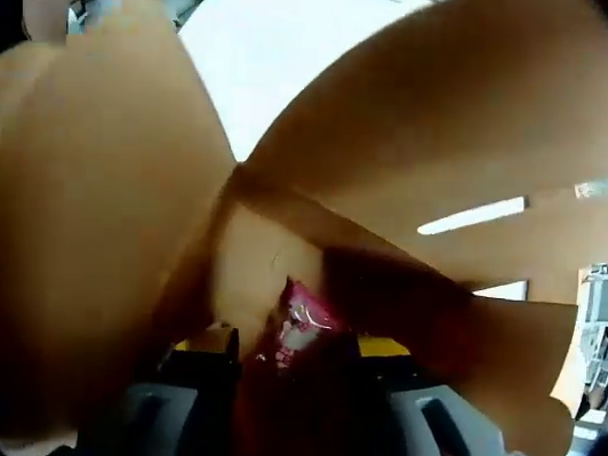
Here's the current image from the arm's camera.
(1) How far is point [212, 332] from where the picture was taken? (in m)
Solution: It's about 0.093 metres away.
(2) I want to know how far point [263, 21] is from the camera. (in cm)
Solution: Somewhere near 16.0 centimetres.
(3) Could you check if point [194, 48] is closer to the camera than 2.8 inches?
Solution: no
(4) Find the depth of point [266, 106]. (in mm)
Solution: Looks like 149 millimetres.
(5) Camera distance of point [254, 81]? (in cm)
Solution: Maybe 15.0 centimetres.
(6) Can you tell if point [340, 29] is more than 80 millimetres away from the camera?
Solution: yes
